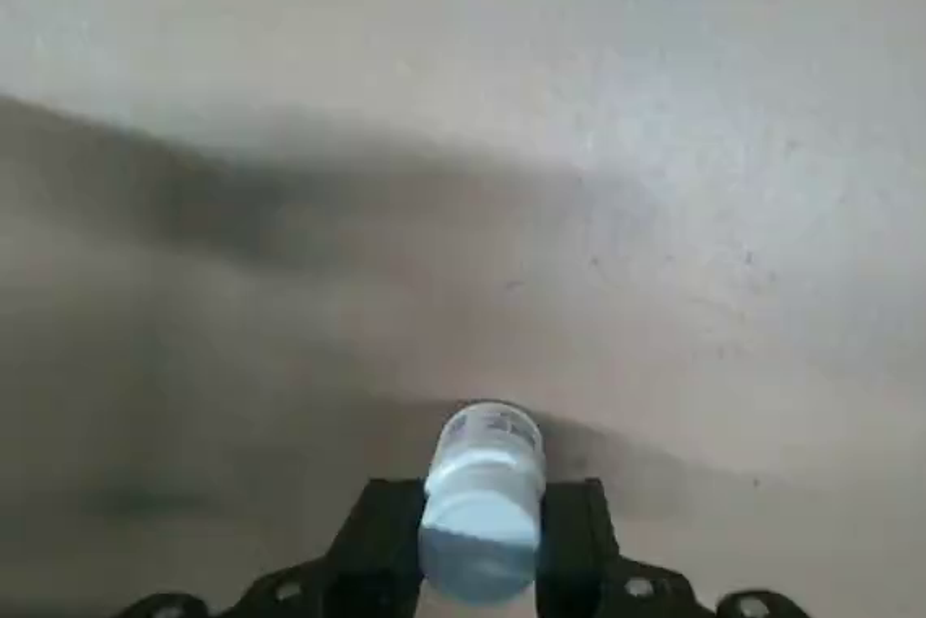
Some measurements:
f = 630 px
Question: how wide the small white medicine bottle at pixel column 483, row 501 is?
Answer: 1.0 in

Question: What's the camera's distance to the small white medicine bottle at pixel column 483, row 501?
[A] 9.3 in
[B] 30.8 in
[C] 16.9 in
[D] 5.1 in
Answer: D

